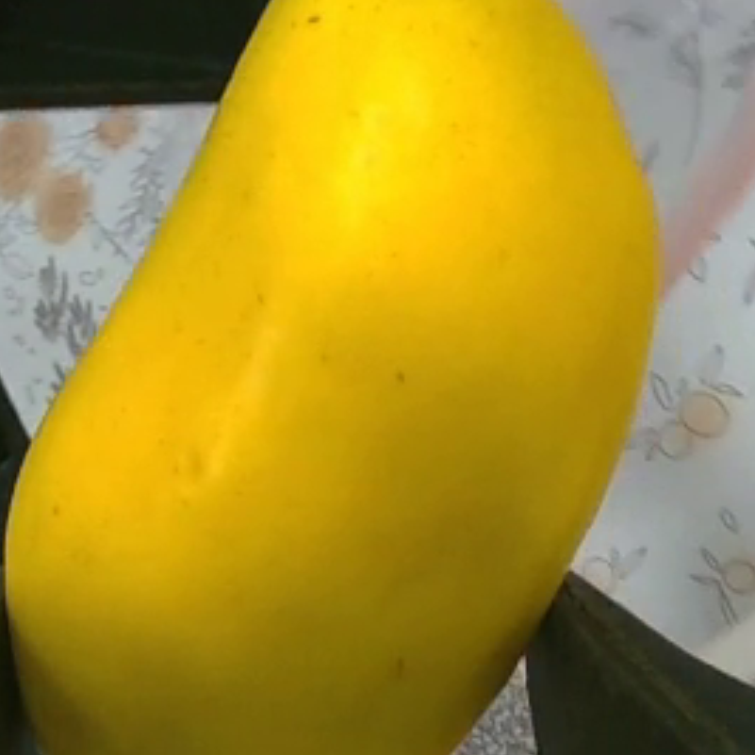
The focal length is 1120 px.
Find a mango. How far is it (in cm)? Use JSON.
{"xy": [320, 465], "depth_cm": 10.3}
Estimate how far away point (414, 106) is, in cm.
9.7
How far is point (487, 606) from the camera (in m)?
0.12
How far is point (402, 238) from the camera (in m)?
0.10
